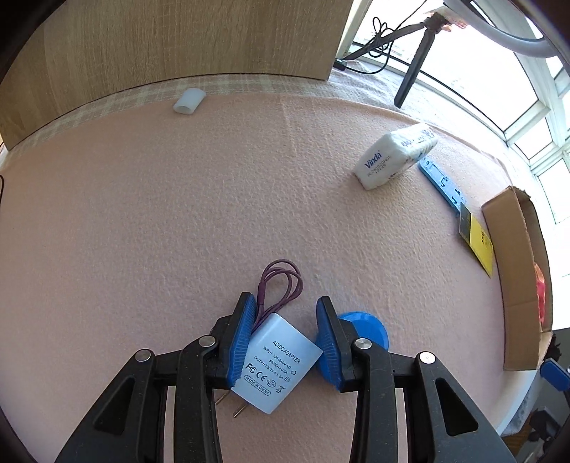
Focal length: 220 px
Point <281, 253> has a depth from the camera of 5 in.
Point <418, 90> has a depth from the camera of 12 in.
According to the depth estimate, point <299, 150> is 7 in from the camera.
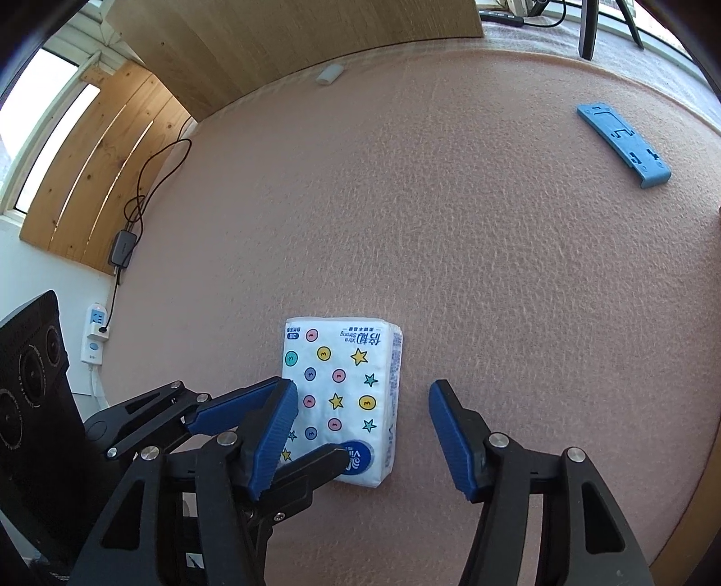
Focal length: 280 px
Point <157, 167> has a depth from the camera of 17 in.
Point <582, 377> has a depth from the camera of 4 in.
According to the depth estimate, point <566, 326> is 4 in from the camera.
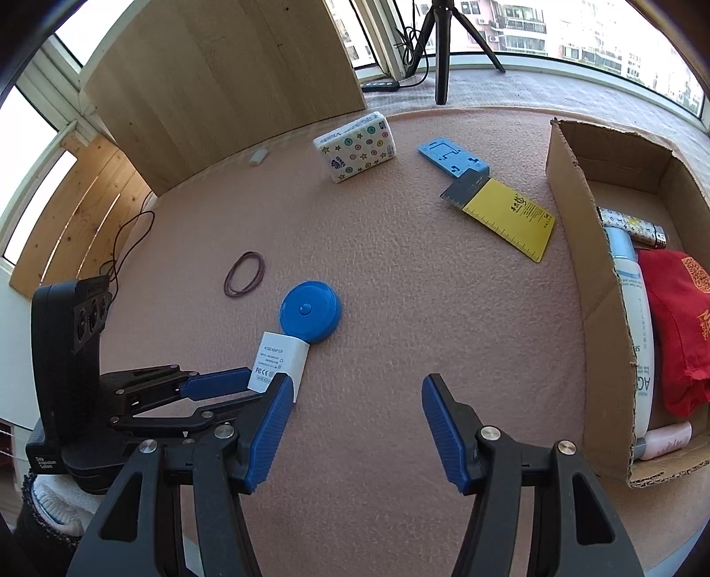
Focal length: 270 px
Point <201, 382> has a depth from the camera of 7 in.
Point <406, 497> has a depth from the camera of 6 in.
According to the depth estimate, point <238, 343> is 9 in from the camera.
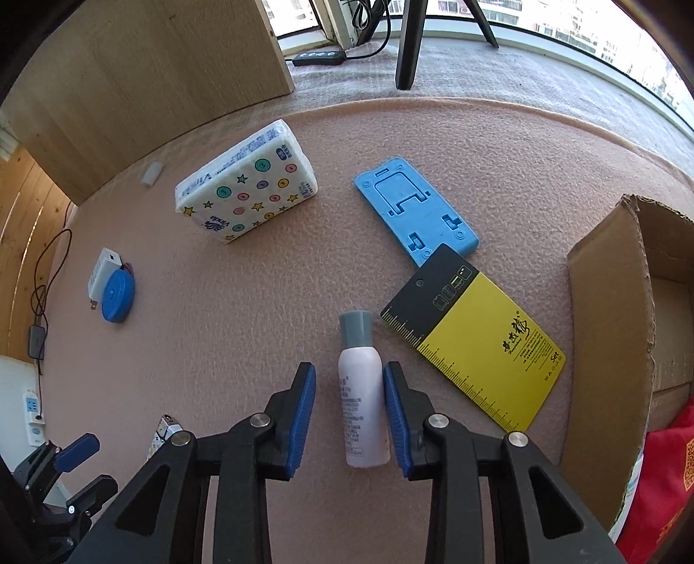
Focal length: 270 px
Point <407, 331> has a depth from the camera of 5 in.
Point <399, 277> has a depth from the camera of 5 in.
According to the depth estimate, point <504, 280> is 5 in from the camera.
